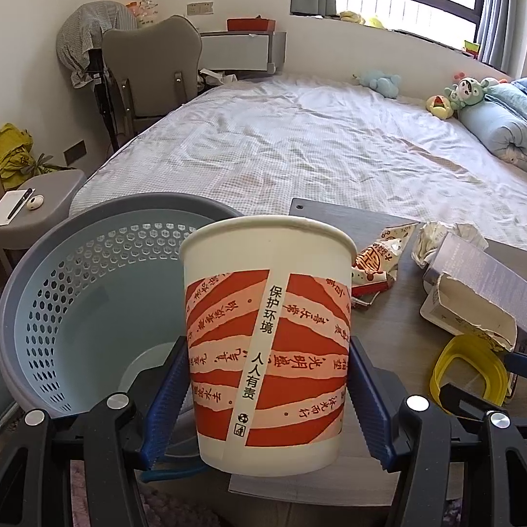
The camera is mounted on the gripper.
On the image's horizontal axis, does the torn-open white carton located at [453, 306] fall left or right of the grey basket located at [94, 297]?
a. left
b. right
b
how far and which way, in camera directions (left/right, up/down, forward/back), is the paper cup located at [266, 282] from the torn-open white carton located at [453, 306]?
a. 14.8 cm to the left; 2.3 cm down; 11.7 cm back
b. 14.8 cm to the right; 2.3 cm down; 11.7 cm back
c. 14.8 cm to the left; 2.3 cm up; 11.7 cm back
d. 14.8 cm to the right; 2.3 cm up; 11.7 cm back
c
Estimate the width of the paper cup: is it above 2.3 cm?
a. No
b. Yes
b
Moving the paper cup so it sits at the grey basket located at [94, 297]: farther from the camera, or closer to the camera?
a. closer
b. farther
b
